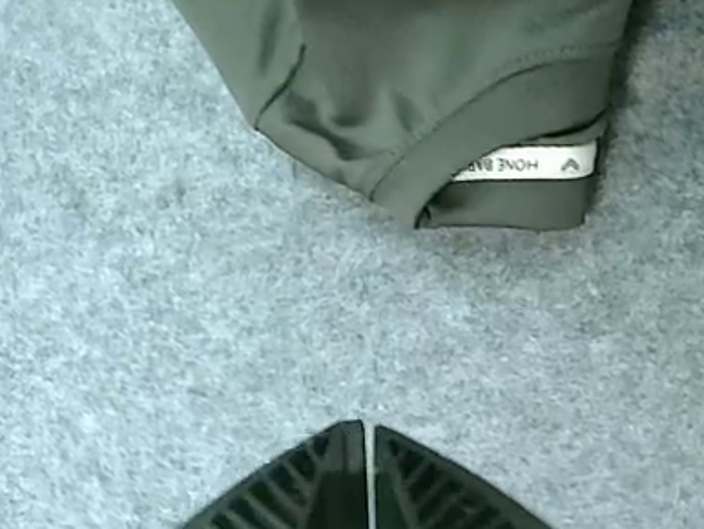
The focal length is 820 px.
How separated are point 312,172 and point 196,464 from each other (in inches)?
5.00

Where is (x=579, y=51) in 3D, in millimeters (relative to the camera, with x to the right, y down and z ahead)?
(65, -61, 237)

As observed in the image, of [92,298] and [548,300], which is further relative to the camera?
[92,298]

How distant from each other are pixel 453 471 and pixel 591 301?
16.1cm

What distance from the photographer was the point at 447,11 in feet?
0.836

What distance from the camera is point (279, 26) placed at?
0.297 meters

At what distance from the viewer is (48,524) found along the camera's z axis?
1.205ft

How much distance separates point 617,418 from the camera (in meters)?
0.264

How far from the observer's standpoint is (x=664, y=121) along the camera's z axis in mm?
257

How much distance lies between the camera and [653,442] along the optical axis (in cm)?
25.9

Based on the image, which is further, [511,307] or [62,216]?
[62,216]

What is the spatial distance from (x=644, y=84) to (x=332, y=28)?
0.102 meters

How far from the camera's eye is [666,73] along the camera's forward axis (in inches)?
10.08

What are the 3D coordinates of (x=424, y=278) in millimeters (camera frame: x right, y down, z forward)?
(26, 5, 292)

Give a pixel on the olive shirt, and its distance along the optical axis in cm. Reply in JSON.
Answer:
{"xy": [416, 30], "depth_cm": 26.2}

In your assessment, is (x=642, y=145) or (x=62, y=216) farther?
(x=62, y=216)

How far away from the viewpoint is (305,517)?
10.8cm

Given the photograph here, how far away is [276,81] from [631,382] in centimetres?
16.0
